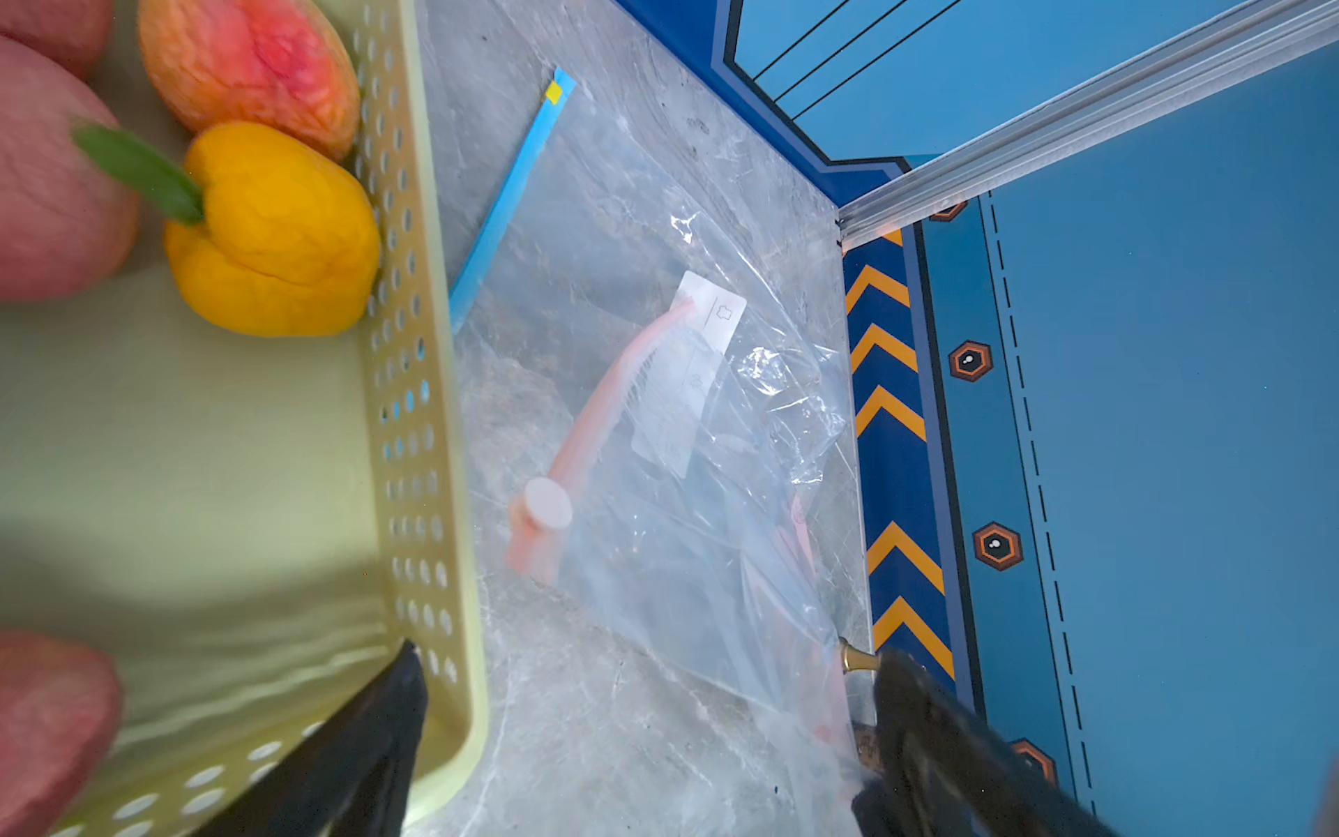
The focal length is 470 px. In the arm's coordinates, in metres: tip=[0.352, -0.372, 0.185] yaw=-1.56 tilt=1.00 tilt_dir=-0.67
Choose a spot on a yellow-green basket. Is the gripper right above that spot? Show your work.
Yellow-green basket: pixel (234, 530)
Where the gripper would land: (475, 621)
Error right in the image ≈ -0.060 m
Error up in the image ≈ 0.028 m
Image right, in the arm's axes = (cos(yaw), sin(yaw)) = (cos(-1.56), sin(-1.56)) = (0.011, -1.000)
Image up, in the arm's axes = (-sin(yaw), cos(yaw)) = (1.000, 0.011)
Move = error right · image right + error up · image up = -0.060 · (0.011, -1.000) + 0.028 · (1.000, 0.011) = (0.027, 0.060) m
Target = tip + move = (0.352, -0.372) + (0.027, 0.060) = (0.379, -0.312) m
Length of the move = √(0.027² + 0.060²) = 0.066 m
Lined up (within 0.02 m)? 0.066 ≥ 0.02, so no
